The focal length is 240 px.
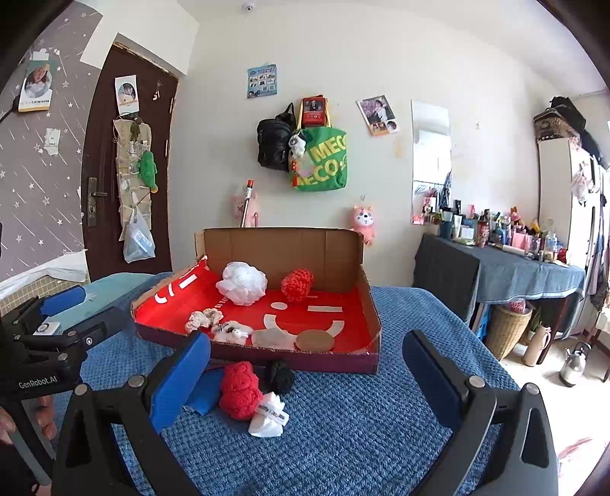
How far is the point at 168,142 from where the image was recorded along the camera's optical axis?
4.463 ft

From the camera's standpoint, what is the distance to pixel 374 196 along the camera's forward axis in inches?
54.26

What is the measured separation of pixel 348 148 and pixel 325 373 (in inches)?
53.95

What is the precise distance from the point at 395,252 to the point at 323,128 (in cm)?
89.8

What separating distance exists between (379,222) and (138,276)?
4.335 ft

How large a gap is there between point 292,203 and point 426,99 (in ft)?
3.980

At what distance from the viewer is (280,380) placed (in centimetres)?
22.9

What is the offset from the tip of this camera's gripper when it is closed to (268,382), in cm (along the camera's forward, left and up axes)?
(10.0, 4.2, -9.0)

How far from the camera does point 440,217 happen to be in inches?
50.29

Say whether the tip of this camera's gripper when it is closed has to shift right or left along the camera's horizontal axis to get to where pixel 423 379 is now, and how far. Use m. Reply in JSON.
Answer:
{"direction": "right", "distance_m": 0.048}

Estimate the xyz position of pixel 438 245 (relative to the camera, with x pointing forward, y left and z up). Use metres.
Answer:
(1.156, -0.739, 0.111)

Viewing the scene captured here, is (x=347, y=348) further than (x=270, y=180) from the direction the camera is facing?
No

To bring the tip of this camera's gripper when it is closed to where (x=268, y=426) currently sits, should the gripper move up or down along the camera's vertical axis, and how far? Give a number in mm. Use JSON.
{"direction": "down", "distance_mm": 108}

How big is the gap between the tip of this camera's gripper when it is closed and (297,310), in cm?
30.4

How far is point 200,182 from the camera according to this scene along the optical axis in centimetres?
145.1

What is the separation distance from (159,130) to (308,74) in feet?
3.632

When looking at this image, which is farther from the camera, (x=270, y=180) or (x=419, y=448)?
(x=270, y=180)

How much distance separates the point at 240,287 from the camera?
419mm

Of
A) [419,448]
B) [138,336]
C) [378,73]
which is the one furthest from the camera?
[378,73]

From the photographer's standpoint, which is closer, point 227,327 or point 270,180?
point 227,327

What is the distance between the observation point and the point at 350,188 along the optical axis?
137.7cm

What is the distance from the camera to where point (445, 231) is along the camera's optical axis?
1.232 m

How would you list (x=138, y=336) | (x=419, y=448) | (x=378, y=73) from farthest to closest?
(x=378, y=73) > (x=138, y=336) > (x=419, y=448)

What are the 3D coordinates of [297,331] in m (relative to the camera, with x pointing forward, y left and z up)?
(0.356, 0.014, -0.104)

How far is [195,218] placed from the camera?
1.526 metres

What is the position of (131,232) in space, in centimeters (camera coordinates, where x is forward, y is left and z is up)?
(104.9, 98.8, 18.2)

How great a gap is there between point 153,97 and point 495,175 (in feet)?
8.273
